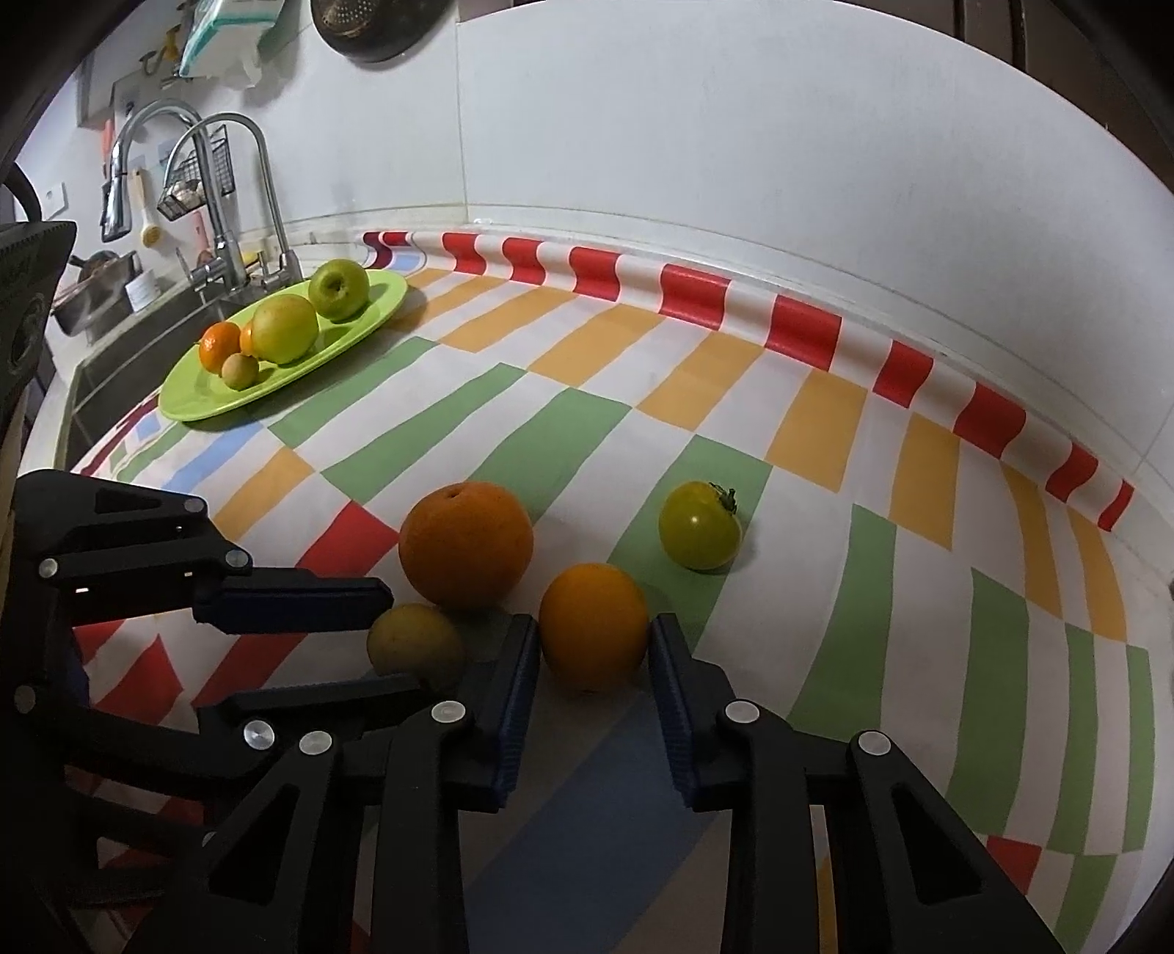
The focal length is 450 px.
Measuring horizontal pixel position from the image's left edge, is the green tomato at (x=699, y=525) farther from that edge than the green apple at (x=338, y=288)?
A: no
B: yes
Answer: B
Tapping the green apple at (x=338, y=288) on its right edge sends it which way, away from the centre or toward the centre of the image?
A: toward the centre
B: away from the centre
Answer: B
